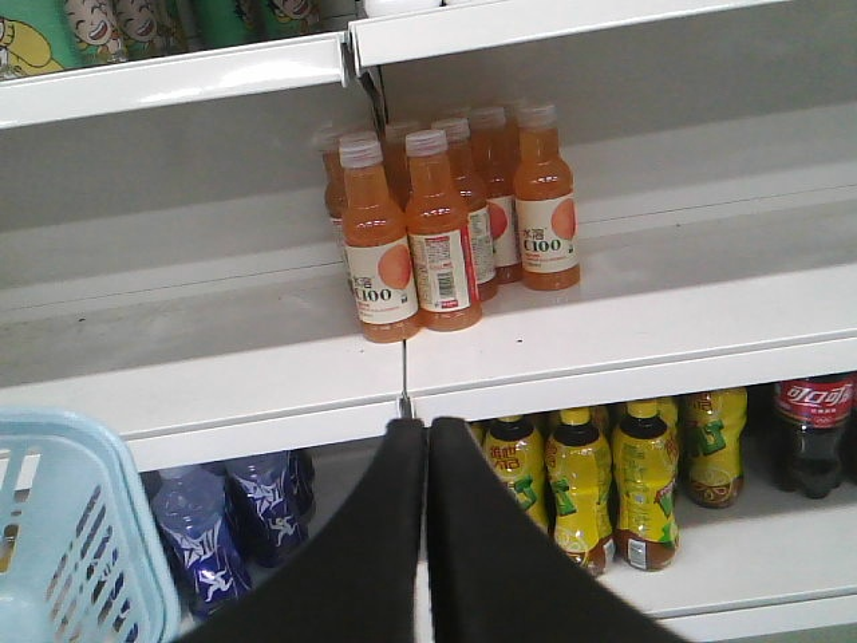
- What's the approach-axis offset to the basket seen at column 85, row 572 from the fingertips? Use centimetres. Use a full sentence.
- Along the gripper's pointing direction, the basket seen at column 85, row 572 lies ahead of the fingertips by 19.6 cm.
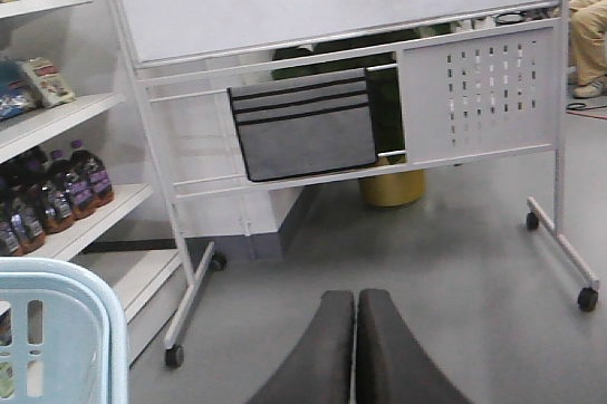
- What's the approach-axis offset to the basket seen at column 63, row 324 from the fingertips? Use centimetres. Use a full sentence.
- Along the gripper's pointing direction, the basket seen at column 63, row 324 lies ahead of the fingertips by 17.3 cm.
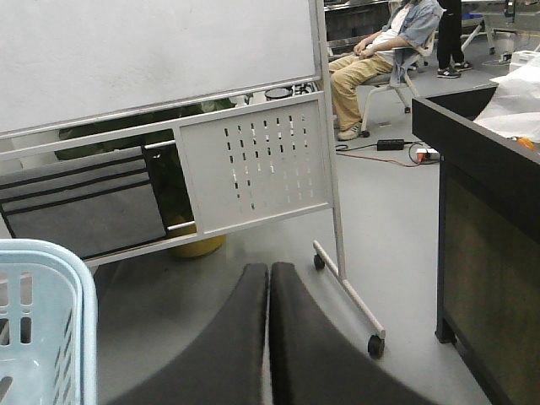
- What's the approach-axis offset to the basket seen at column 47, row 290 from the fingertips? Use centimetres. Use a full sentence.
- Along the gripper's pointing direction, the basket seen at column 47, row 290 lies ahead of the fingertips by 16.7 cm.
